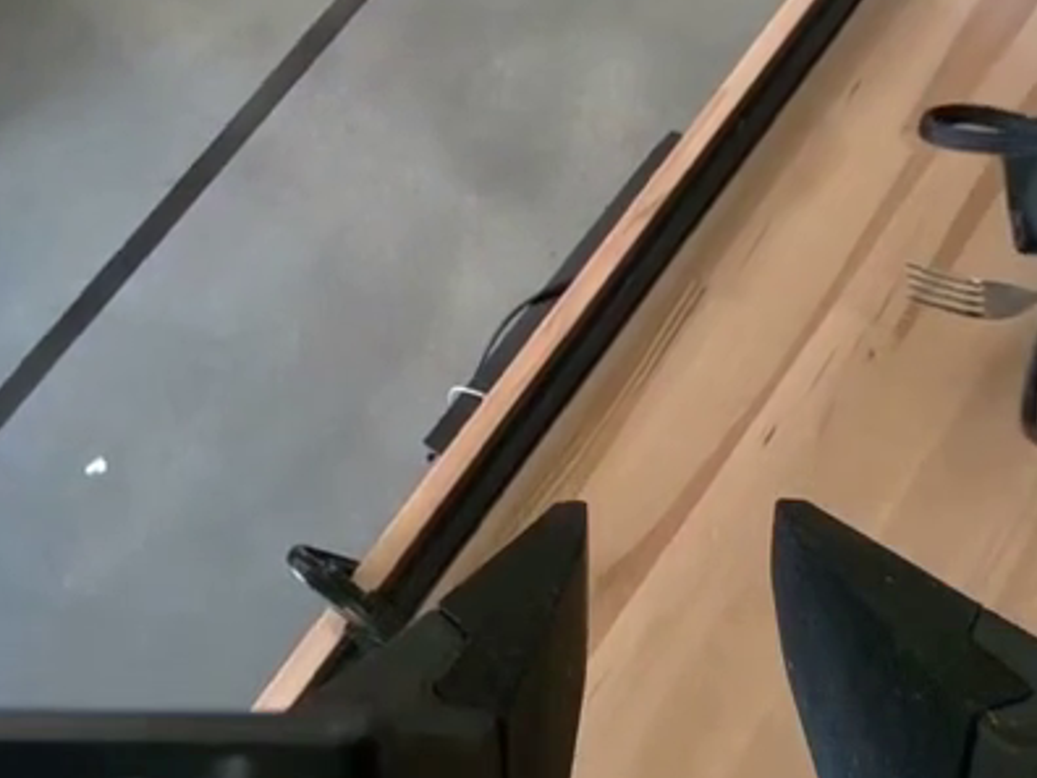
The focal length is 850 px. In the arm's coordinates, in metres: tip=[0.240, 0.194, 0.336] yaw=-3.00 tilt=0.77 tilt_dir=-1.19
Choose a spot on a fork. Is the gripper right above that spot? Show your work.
Fork: at (978, 297)
Spot straight below the gripper: (790, 697)
Error right in the picture ~ 0.120 m
Error up in the picture ~ 0.209 m
Picture right, in the arm's axes = (cos(yaw), sin(yaw)) = (cos(-3.00), sin(-3.00)) = (-0.990, -0.141)
Picture up, in the arm's axes = (-sin(yaw), cos(yaw)) = (0.141, -0.990)
Move = error right * picture right + error up * picture up = 0.120 * (-0.990, -0.141) + 0.209 * (0.141, -0.990) = (-0.089, -0.224) m
New position = tip + move = (0.240, 0.194) + (-0.089, -0.224) = (0.151, -0.030) m
Distance to move = sqrt((-0.089)**2 + (-0.224)**2) = 0.241 m
Lined up (within 0.02 m)? 0.241 >= 0.02, so no
